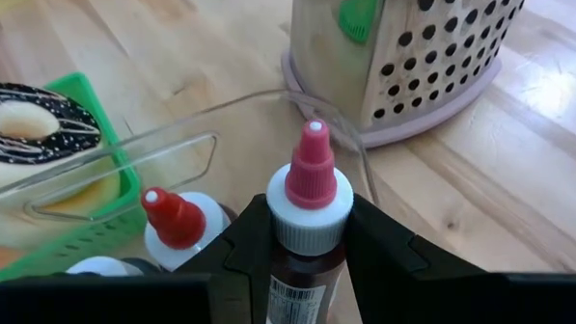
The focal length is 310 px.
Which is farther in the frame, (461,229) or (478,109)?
(478,109)

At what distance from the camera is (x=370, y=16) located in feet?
0.475

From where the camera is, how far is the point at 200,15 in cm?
32.0

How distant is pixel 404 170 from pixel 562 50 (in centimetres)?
18.9

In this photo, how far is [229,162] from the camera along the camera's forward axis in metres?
0.231

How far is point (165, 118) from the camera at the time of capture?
0.256 meters

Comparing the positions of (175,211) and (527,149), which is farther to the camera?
(527,149)

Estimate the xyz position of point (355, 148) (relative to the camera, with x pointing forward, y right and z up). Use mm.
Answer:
(221, 47, 9)

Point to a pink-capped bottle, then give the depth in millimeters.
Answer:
(309,214), 88 millimeters

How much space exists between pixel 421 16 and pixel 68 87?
0.218 m

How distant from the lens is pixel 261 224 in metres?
0.082

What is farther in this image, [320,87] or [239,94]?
[239,94]

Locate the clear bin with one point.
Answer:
(185, 146)

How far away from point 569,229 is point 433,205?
8.0 centimetres

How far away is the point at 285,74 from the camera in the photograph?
24.6 centimetres

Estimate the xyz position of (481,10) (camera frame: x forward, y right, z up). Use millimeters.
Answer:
(158, 98, 77)

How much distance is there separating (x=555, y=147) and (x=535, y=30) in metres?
0.128

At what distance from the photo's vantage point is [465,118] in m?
0.239

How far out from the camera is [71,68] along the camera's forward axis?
0.960ft
